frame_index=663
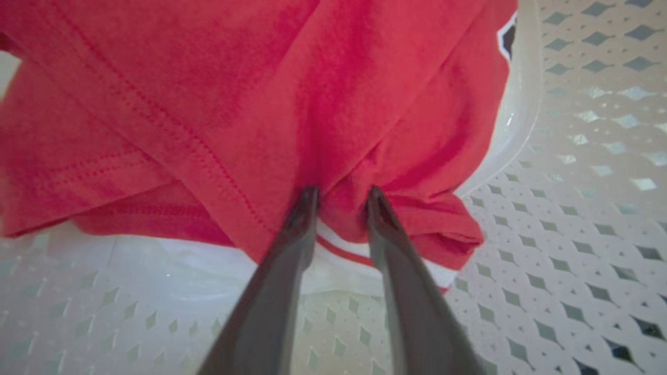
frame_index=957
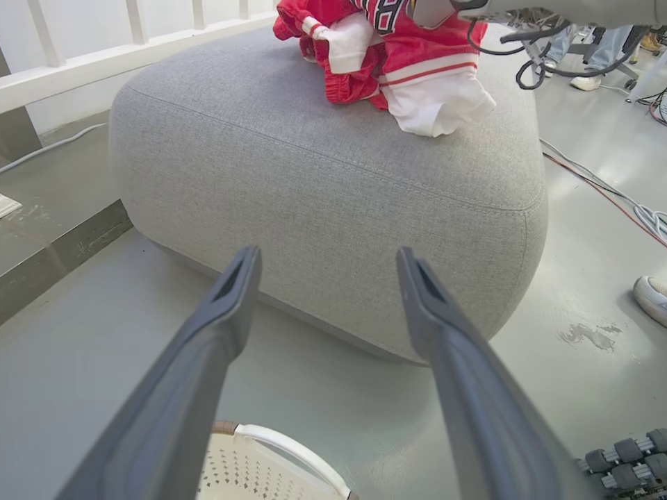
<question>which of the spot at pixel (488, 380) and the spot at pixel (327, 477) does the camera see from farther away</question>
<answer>spot at pixel (327, 477)</answer>
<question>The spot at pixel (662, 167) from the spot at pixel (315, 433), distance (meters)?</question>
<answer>1.699</answer>
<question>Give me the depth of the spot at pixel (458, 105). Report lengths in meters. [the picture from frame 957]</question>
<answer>0.315</answer>
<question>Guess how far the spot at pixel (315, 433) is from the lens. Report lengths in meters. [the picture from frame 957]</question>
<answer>0.442</answer>
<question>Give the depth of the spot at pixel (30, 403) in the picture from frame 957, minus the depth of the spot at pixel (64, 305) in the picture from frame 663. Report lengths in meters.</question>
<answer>0.297</answer>
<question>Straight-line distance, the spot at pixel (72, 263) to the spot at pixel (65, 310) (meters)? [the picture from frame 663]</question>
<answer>0.019</answer>
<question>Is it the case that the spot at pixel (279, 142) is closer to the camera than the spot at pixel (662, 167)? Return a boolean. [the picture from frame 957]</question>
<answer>True</answer>
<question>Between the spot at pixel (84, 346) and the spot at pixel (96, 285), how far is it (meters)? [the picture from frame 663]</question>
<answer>0.025</answer>
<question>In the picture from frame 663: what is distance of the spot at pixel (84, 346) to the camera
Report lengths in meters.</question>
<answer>0.098</answer>
